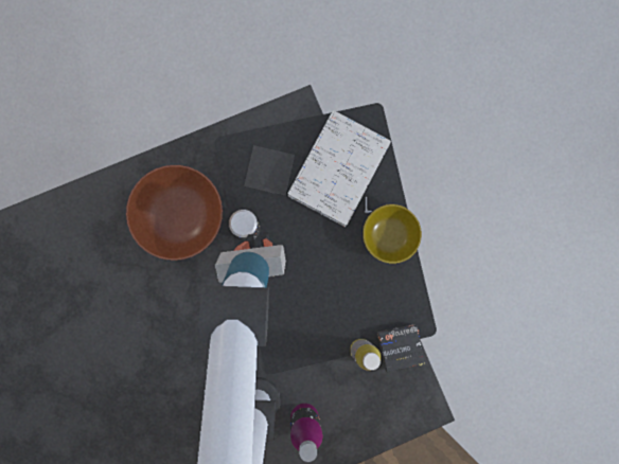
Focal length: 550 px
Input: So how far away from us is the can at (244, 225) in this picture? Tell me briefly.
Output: The can at (244, 225) is at a depth of 1055 mm.
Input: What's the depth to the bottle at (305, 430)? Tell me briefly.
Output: The bottle at (305, 430) is at a depth of 1001 mm.
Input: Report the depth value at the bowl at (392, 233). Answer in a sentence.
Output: The picture puts the bowl at (392, 233) at a depth of 1196 mm.
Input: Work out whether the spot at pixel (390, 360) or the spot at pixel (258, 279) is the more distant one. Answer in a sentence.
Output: Of the spot at pixel (390, 360) and the spot at pixel (258, 279), the more distant from the viewpoint is the spot at pixel (390, 360).
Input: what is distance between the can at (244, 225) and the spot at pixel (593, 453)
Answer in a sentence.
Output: The spot at pixel (593, 453) lies at a distance from the can at (244, 225) of about 1730 mm.
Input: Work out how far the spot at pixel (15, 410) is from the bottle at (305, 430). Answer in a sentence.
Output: Measured in 3D, the distance from the spot at pixel (15, 410) to the bottle at (305, 430) is 625 mm.
